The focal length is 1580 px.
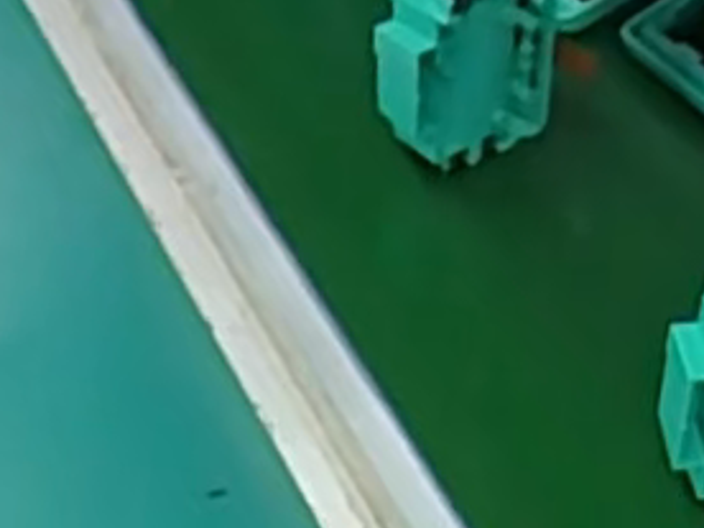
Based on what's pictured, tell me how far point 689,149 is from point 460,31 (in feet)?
0.353

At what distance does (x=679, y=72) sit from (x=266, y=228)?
0.179 meters

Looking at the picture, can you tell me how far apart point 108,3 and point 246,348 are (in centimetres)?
22.2

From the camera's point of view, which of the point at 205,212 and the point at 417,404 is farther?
the point at 205,212

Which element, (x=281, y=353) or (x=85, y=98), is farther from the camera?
(x=85, y=98)

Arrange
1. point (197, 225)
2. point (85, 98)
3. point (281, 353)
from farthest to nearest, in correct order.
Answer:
1. point (85, 98)
2. point (197, 225)
3. point (281, 353)

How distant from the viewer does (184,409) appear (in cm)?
48.7

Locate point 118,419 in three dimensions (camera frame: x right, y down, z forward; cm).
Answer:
(-7.0, 4.7, 48.7)

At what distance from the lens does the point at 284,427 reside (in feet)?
1.567

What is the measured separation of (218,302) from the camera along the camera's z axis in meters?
0.523

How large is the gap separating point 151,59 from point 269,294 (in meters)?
0.152

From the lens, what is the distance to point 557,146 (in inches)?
23.22

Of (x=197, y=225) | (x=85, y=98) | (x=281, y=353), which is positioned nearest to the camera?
(x=281, y=353)

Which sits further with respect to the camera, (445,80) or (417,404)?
(445,80)

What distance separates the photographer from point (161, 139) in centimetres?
59.4

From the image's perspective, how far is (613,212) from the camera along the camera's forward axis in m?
0.565

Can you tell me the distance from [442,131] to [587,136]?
60mm

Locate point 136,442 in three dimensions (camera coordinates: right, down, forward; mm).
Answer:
(-64, 53, 480)

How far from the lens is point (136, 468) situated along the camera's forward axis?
0.473m

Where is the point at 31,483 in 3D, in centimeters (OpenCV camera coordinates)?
(-9.3, 6.4, 47.1)

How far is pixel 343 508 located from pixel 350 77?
0.695 ft

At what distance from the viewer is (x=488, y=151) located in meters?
0.588

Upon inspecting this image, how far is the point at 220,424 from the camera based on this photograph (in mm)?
482
